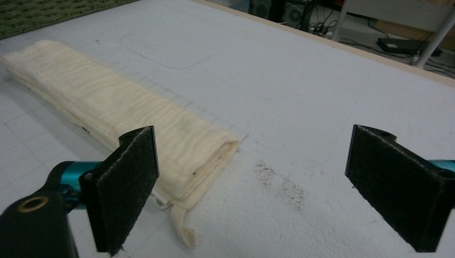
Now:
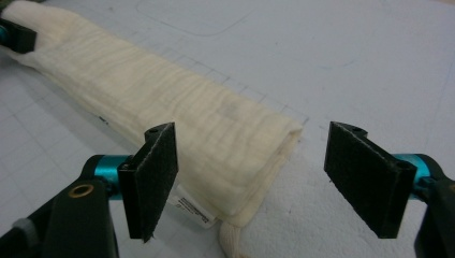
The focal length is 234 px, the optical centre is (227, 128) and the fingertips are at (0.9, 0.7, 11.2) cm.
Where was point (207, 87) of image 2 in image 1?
[170, 108]
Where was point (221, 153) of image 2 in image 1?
[174, 154]
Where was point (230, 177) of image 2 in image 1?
[179, 170]
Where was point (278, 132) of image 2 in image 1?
[217, 141]
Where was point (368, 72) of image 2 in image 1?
[298, 103]
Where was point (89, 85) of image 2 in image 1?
[78, 101]
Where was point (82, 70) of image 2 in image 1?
[73, 89]
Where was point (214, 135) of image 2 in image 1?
[171, 142]
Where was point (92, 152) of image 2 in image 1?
[74, 154]
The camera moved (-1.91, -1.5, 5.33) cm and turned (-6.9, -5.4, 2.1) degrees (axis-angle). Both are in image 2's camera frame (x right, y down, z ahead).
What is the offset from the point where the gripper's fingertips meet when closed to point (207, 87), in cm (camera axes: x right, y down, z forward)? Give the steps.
Same point in image 1: (170, 108)
Lens distortion: small
Without the rotation = (170, 108) rotated by (6.9, 5.4, -2.1) degrees = (191, 82)
Parallax in x = 191 - 207 = -16 px
Pixels from centre = 191 - 227 = -36 px
Depth = (focal length × move right - pixels from centre × move ahead) / parallax = (234 × (-1.91) - (-36) × 5.33) / (-16) = (-446.94 - (-191.88)) / (-16) = -255.06 / (-16) = 15.9 cm
Right of the camera = (x - centre x) × depth / focal length = (207 - 227) × 15.9 / 234 = -1.4 cm
Down from the camera = (y - centre y) × depth / focal length = (87 - 128) × 15.9 / 234 = -2.8 cm
Offset = (right, down, depth) - fingertips = (-1.4, -2.8, 15.9) - (0.9, 0.7, 11.2) = (-2.3, -3.5, 4.7) cm
If I closed now, would that point be between the fingertips? no
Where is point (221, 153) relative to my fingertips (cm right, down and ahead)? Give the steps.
Same point in image 1: (174, 154)
Lens distortion: small
Without the rotation = (174, 154) rotated by (6.9, 5.4, -2.1) degrees = (197, 127)
Parallax in y = 127 - 153 = -26 px
Pixels from centre = 127 - 128 = -1 px
Depth = (focal length × move down - pixels from centre × move ahead) / parallax = (234 × (-1.5) - (-1) × 5.33) / (-26) = (-351 - (-5.33)) / (-26) = -345.67 / (-26) = 13.3 cm
Right of the camera = (x - centre x) × depth / focal length = (221 - 227) × 13.3 / 234 = -0.3 cm
Down from the camera = (y - centre y) × depth / focal length = (153 - 128) × 13.3 / 234 = 1.4 cm
Offset = (right, down, depth) - fingertips = (-0.3, 1.4, 13.3) - (0.9, 0.7, 11.2) = (-1.2, 0.7, 2.1) cm
If I closed now, would that point be between the fingertips? no
